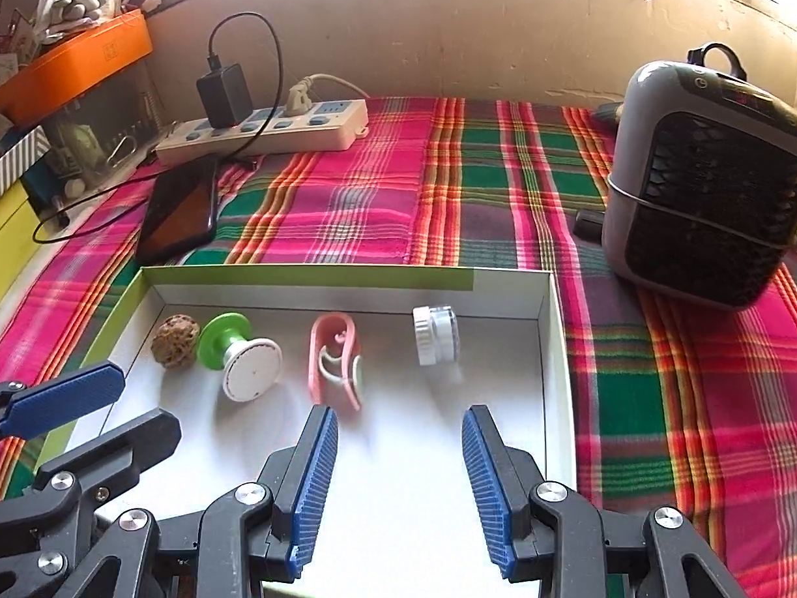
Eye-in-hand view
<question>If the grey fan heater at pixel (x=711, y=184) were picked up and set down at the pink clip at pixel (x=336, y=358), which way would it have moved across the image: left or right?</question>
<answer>left</answer>
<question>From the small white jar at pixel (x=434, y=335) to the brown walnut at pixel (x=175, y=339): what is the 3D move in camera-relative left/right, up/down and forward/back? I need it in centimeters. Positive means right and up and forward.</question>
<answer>(-13.3, -0.4, 1.4)</answer>
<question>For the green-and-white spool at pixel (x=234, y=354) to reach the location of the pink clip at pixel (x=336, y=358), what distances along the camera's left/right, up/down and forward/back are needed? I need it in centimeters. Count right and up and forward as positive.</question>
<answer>(4.3, -0.3, 1.9)</answer>
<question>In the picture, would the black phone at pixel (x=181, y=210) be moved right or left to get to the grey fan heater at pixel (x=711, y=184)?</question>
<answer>right</answer>
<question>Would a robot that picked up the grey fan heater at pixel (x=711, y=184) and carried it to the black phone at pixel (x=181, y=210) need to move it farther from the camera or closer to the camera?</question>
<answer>farther</answer>
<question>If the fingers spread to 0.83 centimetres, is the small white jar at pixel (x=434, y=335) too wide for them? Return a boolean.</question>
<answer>True</answer>
